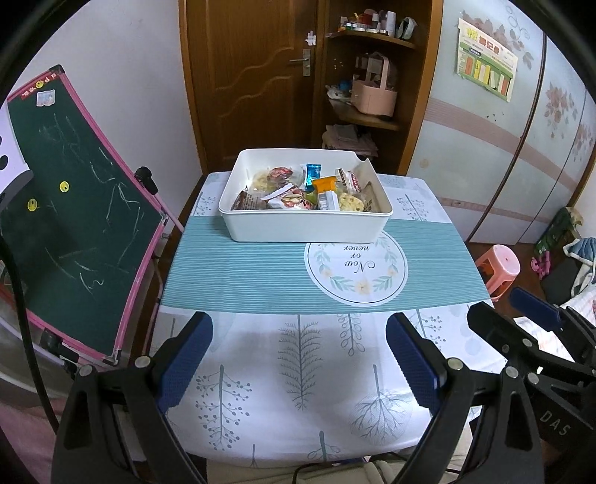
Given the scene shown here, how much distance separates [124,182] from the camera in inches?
19.99

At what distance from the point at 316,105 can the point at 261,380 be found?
151.3 cm

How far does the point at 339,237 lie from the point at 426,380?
37.2cm

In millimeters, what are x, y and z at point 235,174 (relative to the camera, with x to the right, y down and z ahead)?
(-131, -170, 471)

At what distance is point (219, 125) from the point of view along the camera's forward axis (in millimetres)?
1382

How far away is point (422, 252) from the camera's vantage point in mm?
434

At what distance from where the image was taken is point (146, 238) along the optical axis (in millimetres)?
584

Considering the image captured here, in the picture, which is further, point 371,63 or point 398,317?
point 371,63

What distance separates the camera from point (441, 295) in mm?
369

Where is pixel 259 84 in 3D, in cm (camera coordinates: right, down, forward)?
(-23.1, -107.4, 116.8)

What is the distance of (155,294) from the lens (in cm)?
104.6

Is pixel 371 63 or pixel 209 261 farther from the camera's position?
pixel 371 63

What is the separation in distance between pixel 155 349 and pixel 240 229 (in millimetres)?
261

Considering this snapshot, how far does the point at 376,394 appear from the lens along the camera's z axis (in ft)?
0.874

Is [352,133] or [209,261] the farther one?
[352,133]

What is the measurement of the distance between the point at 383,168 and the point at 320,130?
0.569 metres

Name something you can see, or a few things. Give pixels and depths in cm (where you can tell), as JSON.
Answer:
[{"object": "table", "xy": [309, 372], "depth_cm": 29.1}, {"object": "round emblem", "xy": [356, 270], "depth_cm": 40.5}, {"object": "white bin", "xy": [306, 227], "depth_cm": 40.4}, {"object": "green chalkboard", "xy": [71, 209]}]

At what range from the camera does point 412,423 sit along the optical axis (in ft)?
0.754
